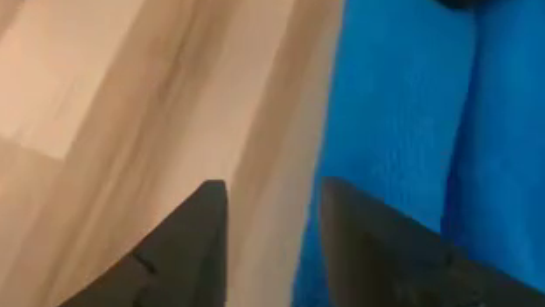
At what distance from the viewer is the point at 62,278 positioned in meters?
0.137

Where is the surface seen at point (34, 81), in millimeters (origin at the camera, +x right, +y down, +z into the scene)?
(-67, -20, 154)

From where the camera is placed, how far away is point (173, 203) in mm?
149

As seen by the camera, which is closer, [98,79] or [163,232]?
[163,232]

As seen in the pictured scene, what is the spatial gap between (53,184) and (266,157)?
0.187 ft

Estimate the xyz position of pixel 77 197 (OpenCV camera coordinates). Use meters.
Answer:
(-0.051, 0.011, 0.145)

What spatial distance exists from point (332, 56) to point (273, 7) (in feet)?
0.080

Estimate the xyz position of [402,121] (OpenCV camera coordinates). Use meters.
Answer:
(0.035, -0.009, 0.158)

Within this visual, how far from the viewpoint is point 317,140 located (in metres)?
0.162

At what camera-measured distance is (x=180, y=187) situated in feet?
0.494

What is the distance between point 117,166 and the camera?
0.490 feet

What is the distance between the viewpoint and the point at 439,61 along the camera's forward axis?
0.551 feet

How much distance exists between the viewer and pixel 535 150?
0.165m

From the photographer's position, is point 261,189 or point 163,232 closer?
point 163,232

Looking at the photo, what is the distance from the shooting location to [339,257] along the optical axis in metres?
0.096

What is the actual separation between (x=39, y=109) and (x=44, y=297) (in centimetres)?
5.0

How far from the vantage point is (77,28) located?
0.162m

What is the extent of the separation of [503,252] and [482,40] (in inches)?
2.49

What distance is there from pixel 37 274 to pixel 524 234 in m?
0.124

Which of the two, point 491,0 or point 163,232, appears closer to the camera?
point 163,232

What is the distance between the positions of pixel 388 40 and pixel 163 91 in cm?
6.6
